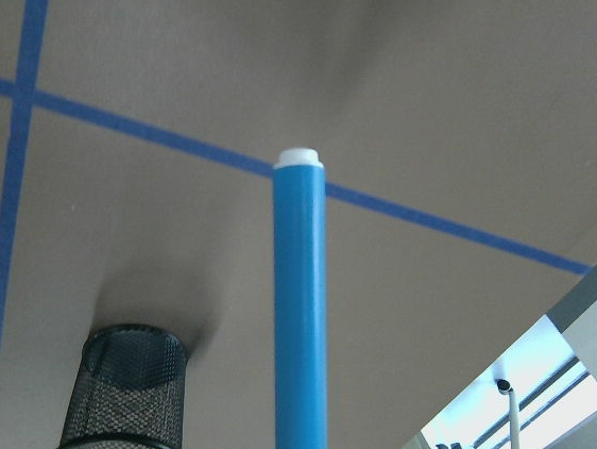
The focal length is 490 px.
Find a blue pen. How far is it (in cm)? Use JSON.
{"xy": [299, 322], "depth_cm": 12.7}
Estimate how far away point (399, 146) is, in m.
0.297
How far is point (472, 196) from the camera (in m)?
0.324
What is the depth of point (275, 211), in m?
0.129
